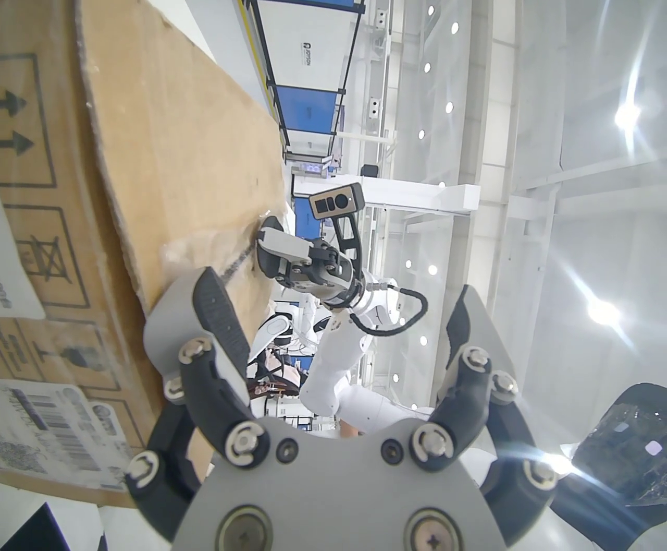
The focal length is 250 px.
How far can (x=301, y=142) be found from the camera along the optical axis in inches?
196.61

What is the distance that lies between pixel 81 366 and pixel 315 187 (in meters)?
6.36

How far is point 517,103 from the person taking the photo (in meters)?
4.34

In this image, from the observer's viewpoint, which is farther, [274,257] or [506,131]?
[506,131]

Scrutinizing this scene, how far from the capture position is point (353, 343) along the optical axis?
0.40m

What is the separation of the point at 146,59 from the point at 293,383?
9.495ft

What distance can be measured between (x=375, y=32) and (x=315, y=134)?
2676 millimetres

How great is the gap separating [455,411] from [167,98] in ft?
0.45

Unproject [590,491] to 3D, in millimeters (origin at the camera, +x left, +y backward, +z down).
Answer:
(-351, -297, 305)

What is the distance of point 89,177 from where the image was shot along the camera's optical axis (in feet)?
0.20

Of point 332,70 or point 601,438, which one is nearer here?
point 601,438

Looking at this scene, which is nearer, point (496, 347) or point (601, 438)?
point (496, 347)

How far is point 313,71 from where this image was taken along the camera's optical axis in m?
3.06

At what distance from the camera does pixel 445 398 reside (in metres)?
0.07

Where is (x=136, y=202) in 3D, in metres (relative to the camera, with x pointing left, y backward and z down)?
(0.060, -0.070, -0.021)

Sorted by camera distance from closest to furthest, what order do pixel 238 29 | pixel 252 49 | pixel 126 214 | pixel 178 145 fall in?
pixel 126 214 → pixel 178 145 → pixel 238 29 → pixel 252 49

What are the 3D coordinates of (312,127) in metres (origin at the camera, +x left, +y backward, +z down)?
(0.507, -4.386, -2.648)

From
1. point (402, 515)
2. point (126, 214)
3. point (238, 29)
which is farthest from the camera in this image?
point (238, 29)

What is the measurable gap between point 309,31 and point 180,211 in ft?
11.40

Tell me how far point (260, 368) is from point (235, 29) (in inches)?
126.99

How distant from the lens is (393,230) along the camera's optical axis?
273.39 inches

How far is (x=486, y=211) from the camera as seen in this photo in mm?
4819

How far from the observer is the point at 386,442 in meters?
0.06
